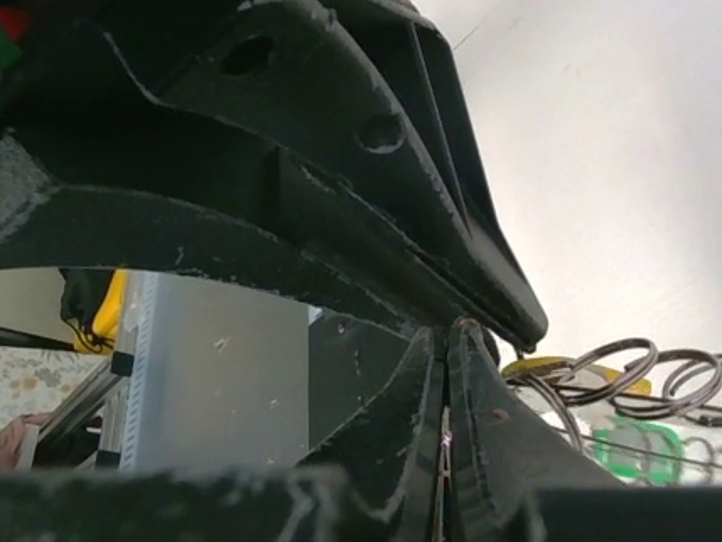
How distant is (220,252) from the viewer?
132 mm

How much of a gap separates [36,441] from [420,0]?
0.80 meters

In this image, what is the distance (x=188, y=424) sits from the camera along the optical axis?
73.7 cm

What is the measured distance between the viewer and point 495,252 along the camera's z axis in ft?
0.53

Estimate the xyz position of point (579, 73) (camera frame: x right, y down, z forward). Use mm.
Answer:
(136, -122, 435)

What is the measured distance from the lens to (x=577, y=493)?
0.105 ft

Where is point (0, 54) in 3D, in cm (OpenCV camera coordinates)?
(-4.5, -2.7, 9.8)

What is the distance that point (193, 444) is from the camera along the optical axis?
71.3cm

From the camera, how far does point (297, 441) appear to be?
566mm

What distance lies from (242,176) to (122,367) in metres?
0.85

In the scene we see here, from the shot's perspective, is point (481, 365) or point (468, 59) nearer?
point (481, 365)

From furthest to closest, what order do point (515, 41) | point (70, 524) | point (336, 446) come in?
point (515, 41) → point (336, 446) → point (70, 524)

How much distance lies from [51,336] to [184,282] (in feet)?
6.91

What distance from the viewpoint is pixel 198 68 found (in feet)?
0.31

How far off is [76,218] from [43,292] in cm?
291.2

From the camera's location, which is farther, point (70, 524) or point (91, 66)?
point (91, 66)

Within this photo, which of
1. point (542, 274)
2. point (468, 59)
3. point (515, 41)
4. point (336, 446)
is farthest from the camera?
point (468, 59)

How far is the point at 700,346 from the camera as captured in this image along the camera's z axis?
313 mm

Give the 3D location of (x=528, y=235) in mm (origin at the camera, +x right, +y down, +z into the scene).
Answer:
(101, -21, 428)

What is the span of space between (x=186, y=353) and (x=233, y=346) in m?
0.11

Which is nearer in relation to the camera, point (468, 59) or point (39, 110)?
point (39, 110)

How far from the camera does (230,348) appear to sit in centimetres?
71.4

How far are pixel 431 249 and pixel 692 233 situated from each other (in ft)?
0.78
